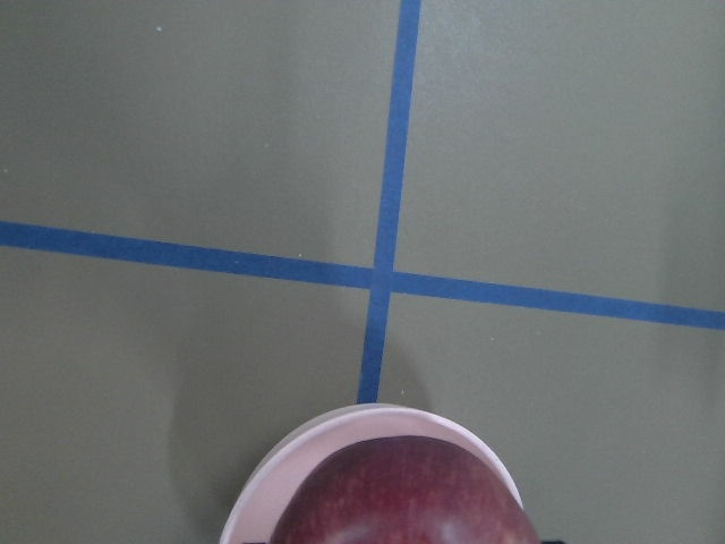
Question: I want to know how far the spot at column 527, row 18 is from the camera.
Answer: 26.5 cm

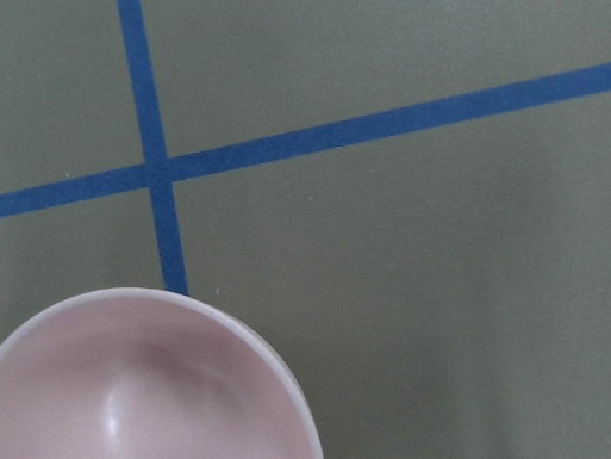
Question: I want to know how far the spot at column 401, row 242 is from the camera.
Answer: 21.3 cm

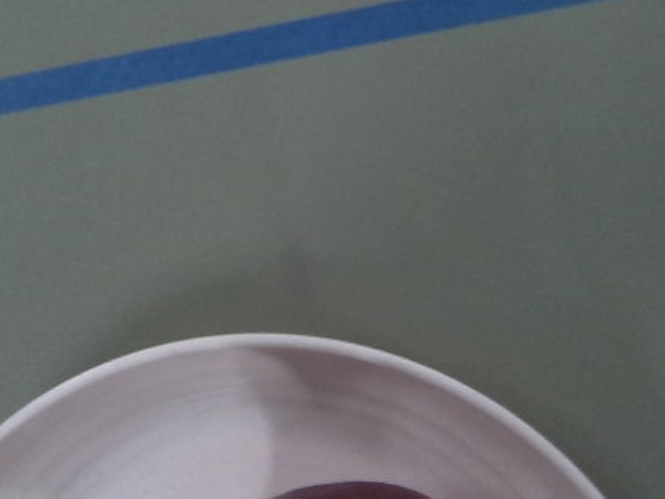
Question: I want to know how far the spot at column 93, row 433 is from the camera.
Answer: 17.0 cm

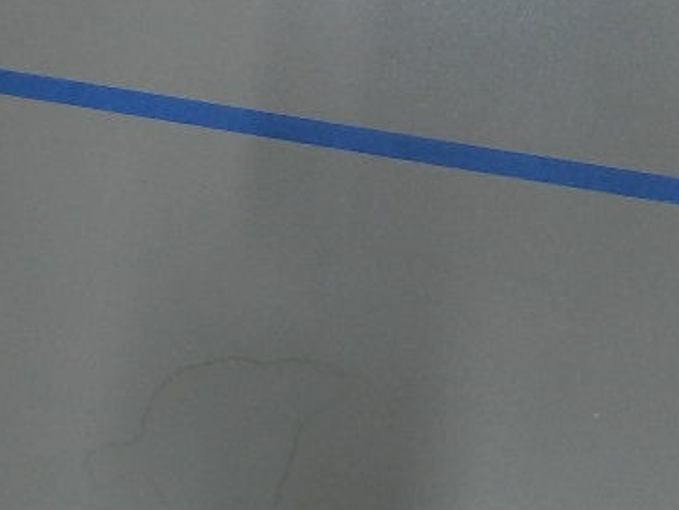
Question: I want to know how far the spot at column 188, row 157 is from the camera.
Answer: 34.4 cm

